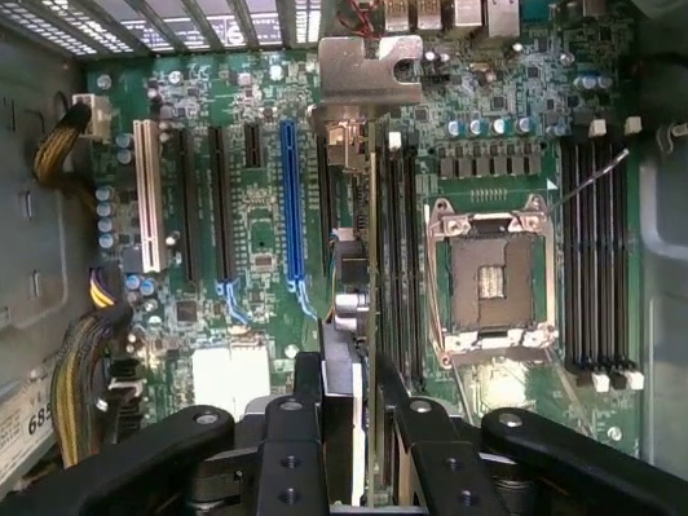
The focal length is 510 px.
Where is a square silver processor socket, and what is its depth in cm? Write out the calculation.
Location: (489, 282)
Opposite edges: (489, 213), (495, 350)
Size in the image = √((495 − 489)² + (350 − 213)²) = 137 px
Actual size ≈ 8.1 cm
Distance from the camera = focal length × actual size ÷ size in the image = 510 × 8.1 ÷ 137 = 30.2 cm
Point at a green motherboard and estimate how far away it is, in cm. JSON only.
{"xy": [514, 155], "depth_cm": 29.8}
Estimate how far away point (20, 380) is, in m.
0.227
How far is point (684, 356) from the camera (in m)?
0.273
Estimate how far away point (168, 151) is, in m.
0.296
